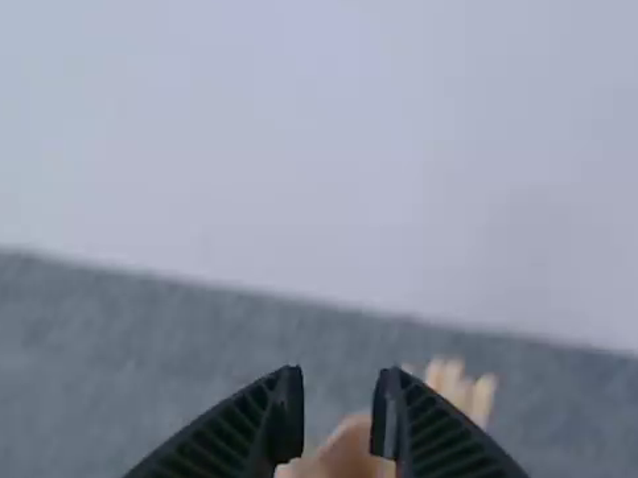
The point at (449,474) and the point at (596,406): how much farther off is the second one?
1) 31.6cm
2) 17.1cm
1) 31.6cm
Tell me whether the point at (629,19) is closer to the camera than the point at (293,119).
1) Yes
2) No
1) Yes
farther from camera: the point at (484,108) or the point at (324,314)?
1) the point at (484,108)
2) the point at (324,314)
2) the point at (324,314)
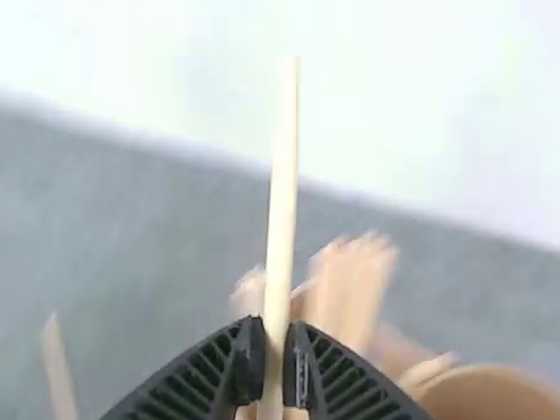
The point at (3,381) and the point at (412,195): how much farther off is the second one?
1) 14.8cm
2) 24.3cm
1) 14.8cm
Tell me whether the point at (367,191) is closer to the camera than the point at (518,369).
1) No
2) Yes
1) No
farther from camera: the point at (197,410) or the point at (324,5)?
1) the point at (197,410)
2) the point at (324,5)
2) the point at (324,5)
